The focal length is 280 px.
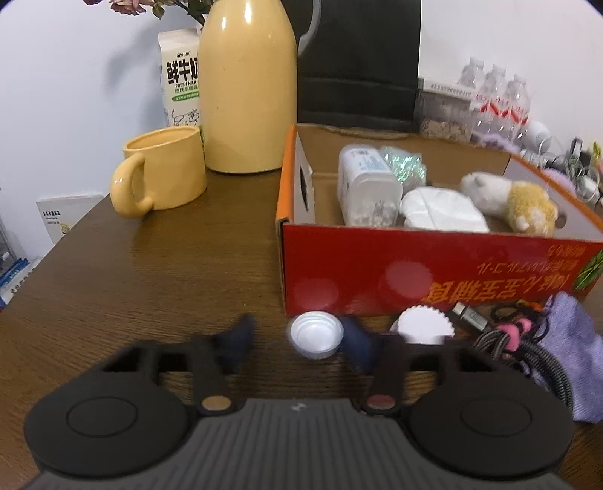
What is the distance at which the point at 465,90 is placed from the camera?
0.346 meters

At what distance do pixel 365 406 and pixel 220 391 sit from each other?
0.120 ft

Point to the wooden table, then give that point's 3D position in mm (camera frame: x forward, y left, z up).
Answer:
(151, 283), at (201, 118, -25)

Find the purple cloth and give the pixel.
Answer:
[569, 358]

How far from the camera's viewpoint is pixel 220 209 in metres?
0.291

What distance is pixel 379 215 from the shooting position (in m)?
0.220

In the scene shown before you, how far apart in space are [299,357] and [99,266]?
0.202m

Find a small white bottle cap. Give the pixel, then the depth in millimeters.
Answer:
[316, 334], 154 millimeters

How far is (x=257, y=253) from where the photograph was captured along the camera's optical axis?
231 mm

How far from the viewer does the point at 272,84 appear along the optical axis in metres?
0.308

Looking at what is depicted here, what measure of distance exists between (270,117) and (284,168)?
186 millimetres

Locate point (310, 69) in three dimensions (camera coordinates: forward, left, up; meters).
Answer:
(0.408, -0.018, 0.310)

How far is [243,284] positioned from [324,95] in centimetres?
37.7

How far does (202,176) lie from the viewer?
316 mm

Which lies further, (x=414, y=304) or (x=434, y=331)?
(x=414, y=304)

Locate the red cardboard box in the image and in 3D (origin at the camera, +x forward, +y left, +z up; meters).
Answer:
[415,271], at (0.148, -0.064, -0.011)

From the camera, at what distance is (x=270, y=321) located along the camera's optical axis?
176mm

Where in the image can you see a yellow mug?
(162, 173)

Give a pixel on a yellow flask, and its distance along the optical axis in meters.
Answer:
(249,87), 0.300 meters

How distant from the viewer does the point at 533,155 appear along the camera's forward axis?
0.473 m

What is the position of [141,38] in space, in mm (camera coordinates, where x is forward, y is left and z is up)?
(436, 371, 500)

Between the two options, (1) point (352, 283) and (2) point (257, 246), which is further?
(2) point (257, 246)

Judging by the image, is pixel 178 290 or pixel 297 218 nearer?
pixel 297 218
